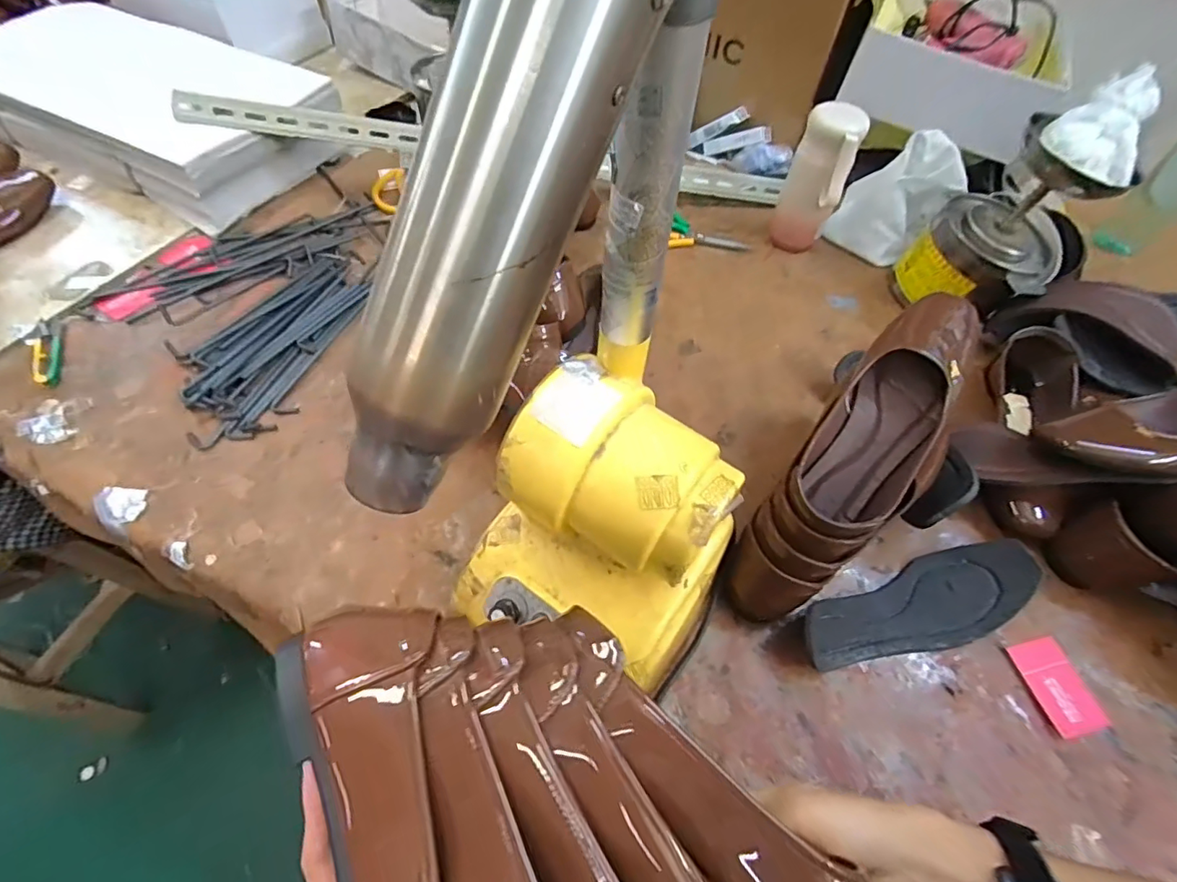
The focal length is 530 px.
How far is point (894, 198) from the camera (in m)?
0.69
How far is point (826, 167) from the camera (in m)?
0.67
